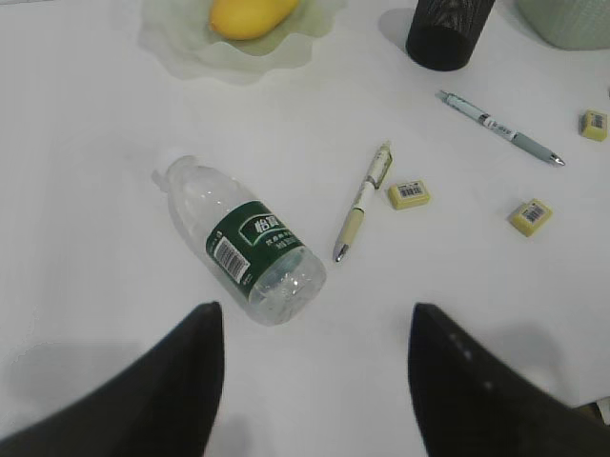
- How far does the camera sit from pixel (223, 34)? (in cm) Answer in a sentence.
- I'd say 52.2 centimetres.
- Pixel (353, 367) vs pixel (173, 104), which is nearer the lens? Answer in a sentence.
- Pixel (353, 367) is in front.
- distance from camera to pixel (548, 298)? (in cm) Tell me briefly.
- Approximately 38.9 centimetres.
